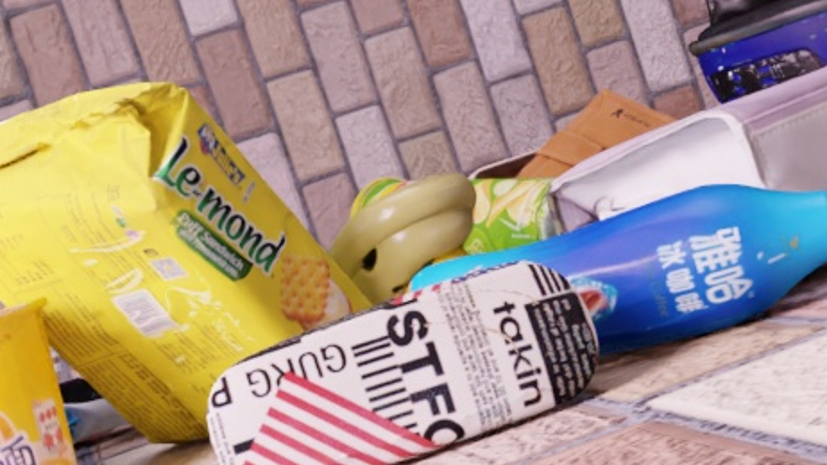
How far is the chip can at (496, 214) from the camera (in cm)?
118.4
